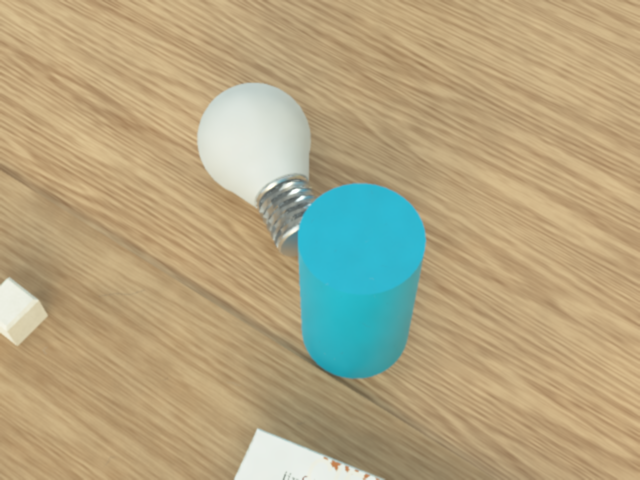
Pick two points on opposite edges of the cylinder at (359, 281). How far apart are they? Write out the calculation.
Real size ≈ 4.3 cm
Edges: (300, 281), (418, 281)
Apparent size = 418 − 300 = 118 px
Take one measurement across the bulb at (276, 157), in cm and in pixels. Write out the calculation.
Real size ≈ 4.3 cm
Edges: (237, 194), (309, 128)
Apparent size = √((309 − 237)² + (194 − 128)²) = 98 px
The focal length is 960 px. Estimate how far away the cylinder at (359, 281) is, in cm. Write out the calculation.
Depth = focal length × real size / apparent size = 960 × 4.3 / 118 = 35.0 cm
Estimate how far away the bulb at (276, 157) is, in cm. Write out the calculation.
Depth = focal length × real size / apparent size = 960 × 4.3 / 98 = 42.1 cm
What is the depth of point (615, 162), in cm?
45.4
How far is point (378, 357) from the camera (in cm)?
38.5
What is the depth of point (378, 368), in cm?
39.6
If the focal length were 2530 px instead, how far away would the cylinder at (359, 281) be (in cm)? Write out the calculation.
Depth = focal length × real size / apparent size = 2530 × 4.3 / 118 = 92.2 cm
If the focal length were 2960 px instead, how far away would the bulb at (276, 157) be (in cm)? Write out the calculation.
Depth = focal length × real size / apparent size = 2960 × 4.3 / 98 = 129.9 cm
